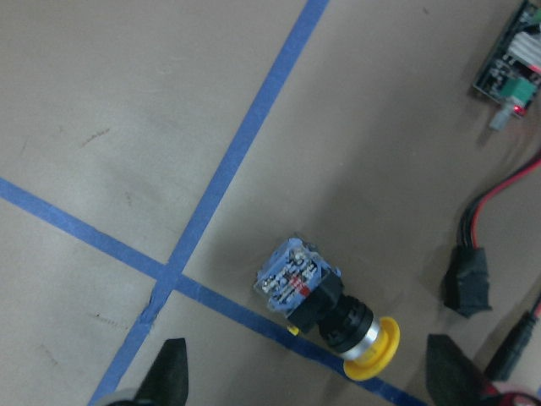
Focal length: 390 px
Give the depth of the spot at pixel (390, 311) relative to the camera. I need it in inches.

9.1

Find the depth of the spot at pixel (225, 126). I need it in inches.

8.3

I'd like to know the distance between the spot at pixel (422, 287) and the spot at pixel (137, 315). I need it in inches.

6.5

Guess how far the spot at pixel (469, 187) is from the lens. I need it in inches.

8.7

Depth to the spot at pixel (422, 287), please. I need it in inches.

9.1

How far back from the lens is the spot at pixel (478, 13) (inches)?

8.2

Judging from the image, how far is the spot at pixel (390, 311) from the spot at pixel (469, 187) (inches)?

3.3

